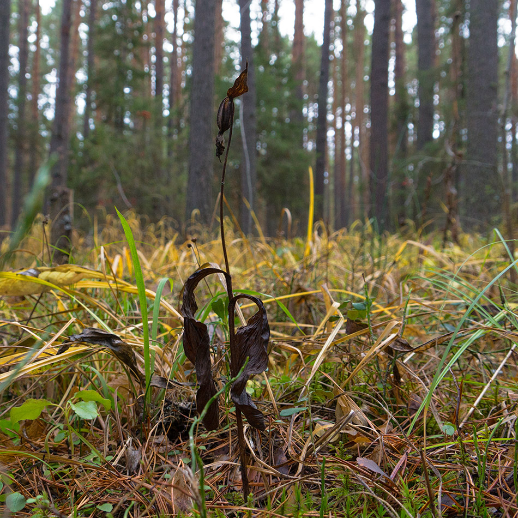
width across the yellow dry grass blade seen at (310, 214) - 0.9 cm
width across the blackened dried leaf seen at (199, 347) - 1.8 cm
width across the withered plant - 5.6 cm
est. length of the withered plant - 29.6 cm
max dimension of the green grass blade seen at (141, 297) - 15.2 cm
